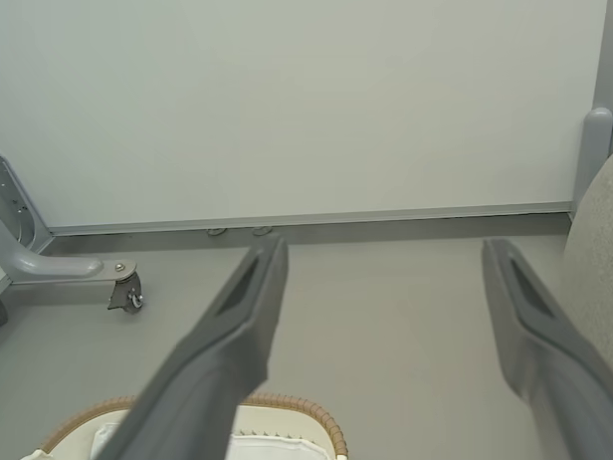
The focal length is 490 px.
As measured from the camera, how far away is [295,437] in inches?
19.41

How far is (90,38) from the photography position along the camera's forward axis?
72.2 centimetres

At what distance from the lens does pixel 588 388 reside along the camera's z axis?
0.068 metres

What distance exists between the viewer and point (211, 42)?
692 mm

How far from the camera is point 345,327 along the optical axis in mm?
726

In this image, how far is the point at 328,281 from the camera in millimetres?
812

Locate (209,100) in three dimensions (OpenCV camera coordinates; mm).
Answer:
(-143, -195, 746)

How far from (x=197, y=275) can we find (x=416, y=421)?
18.66 inches

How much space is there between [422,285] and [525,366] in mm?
697

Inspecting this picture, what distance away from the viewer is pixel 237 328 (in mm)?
84

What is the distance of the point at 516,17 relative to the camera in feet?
1.949

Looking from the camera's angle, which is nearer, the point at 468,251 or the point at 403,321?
the point at 403,321

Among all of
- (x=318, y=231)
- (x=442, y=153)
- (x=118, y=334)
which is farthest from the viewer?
(x=318, y=231)

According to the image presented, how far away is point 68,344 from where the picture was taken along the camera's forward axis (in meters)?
0.824

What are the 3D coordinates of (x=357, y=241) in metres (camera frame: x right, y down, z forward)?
(0.094, 0.021, 0.884)

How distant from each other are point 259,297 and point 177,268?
0.868 meters

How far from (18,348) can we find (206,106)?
498 mm

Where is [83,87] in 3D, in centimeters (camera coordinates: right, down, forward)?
(-33.6, -21.7, 77.3)

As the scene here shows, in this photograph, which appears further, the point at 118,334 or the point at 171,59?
the point at 118,334

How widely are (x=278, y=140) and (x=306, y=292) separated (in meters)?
0.246

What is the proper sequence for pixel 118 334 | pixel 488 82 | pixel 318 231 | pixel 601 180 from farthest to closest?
1. pixel 318 231
2. pixel 118 334
3. pixel 488 82
4. pixel 601 180

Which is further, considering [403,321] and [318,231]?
[318,231]

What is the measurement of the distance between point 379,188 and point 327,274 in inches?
6.67
